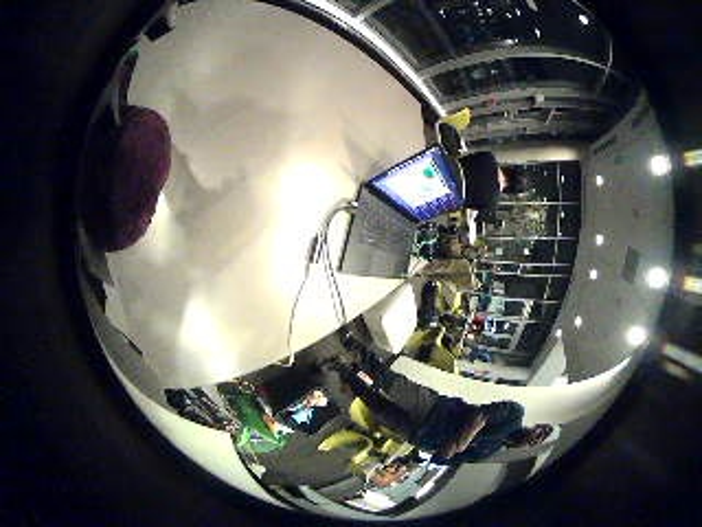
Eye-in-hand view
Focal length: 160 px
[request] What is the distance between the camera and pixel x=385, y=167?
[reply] Its depth is about 567 mm.
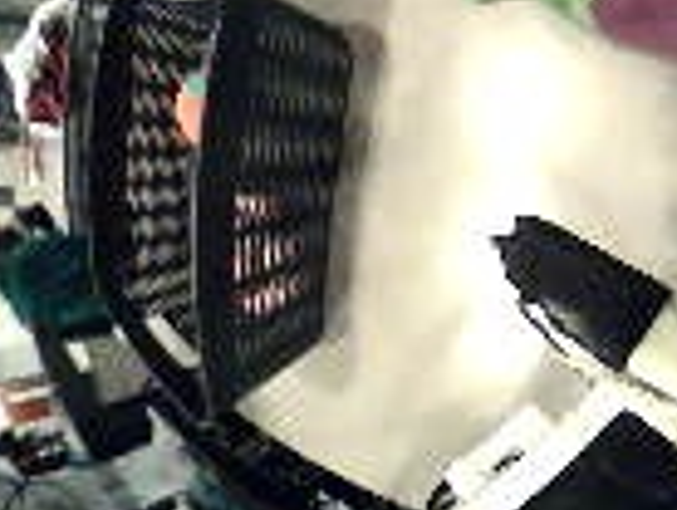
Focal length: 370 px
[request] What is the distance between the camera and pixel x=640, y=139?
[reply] Its depth is about 163 mm.
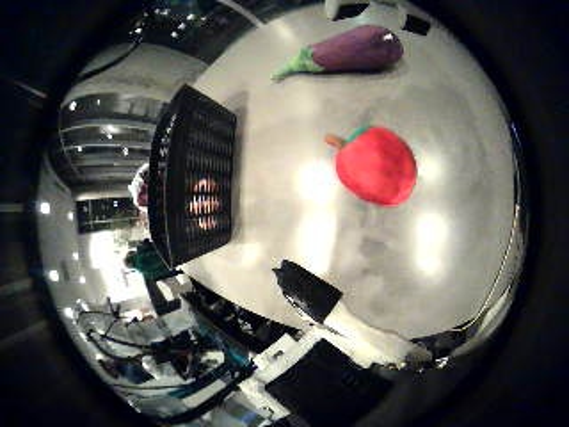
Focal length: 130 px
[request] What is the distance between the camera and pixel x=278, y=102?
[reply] Its depth is about 205 mm.
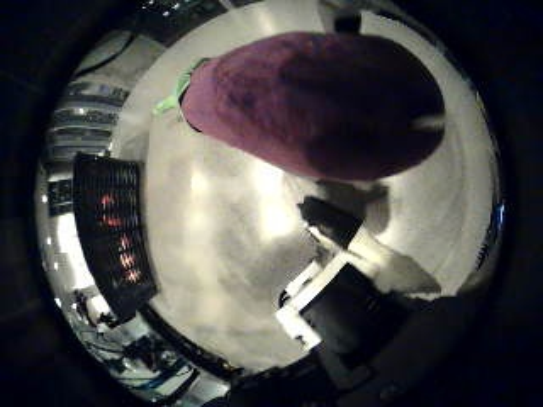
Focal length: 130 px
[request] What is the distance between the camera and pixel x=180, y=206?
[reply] Its depth is about 131 mm.
